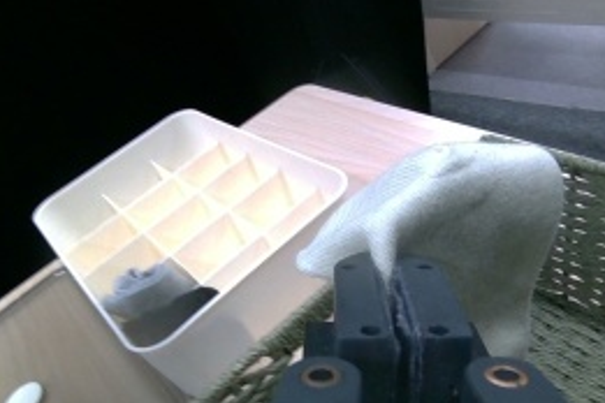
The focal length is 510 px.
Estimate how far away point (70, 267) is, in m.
0.409
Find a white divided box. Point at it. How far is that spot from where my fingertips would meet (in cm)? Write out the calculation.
Where the fingertips would meet: at (377, 291), depth ≈ 11.2 cm
White divided box: at (207, 200), depth ≈ 47.7 cm
Ahead = object depth - fingertip depth = 47.7 - 11.2 = 36.5 cm
Right of the fingertips ≈ -13.2 cm
Down from the fingertips ≈ -6.5 cm
Straight-line distance = sqrt(ahead^2 + right^2 + down^2) = sqrt(36.5^2 + (-13.2)^2 + (-6.5)^2) = 39.4 cm
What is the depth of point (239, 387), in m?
0.237
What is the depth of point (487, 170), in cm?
11.0
